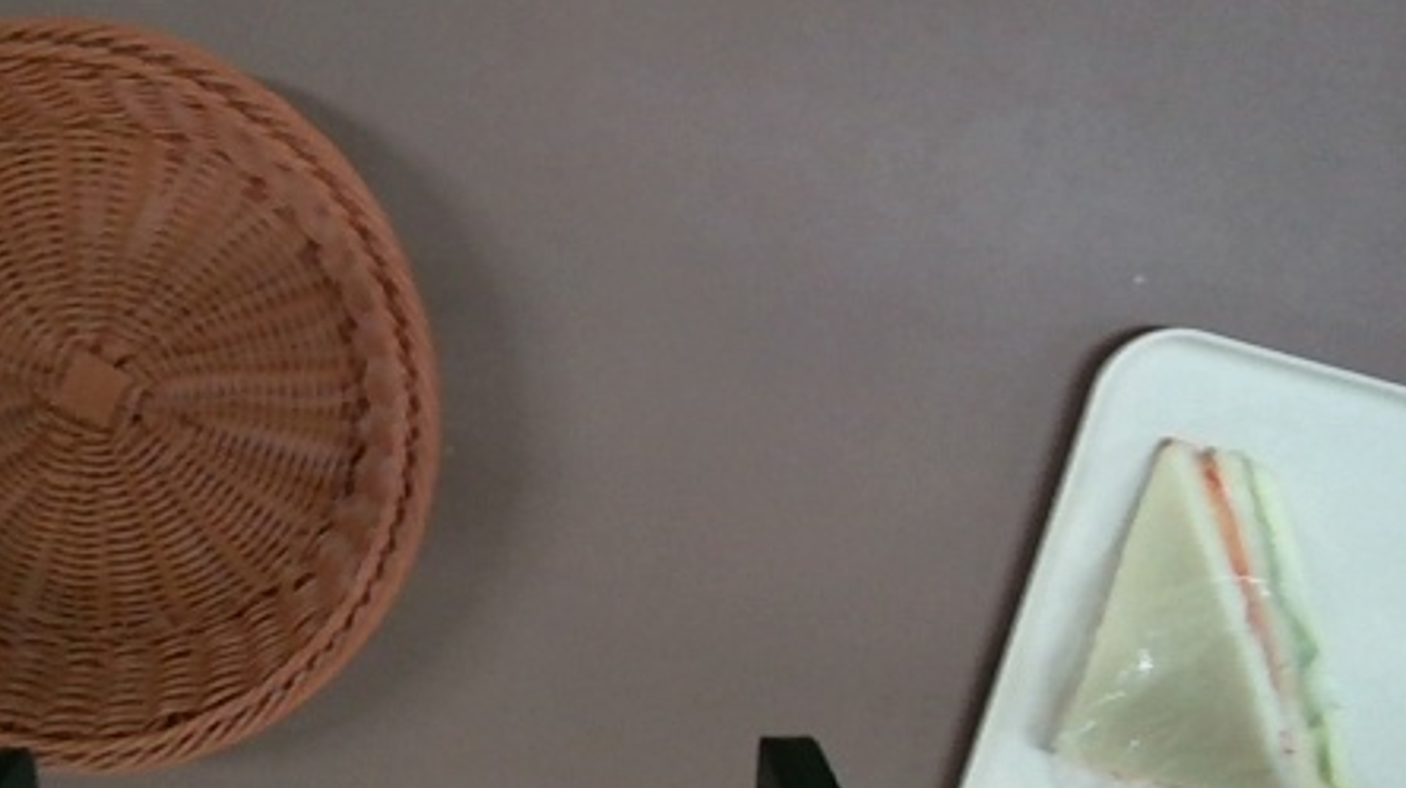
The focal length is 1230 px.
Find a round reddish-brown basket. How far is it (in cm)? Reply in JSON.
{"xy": [68, 368], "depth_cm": 50.7}
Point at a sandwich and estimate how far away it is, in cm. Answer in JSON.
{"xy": [1198, 700], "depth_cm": 51.8}
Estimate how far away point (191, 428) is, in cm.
51.0
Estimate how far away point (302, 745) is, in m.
0.54
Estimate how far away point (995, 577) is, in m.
0.52
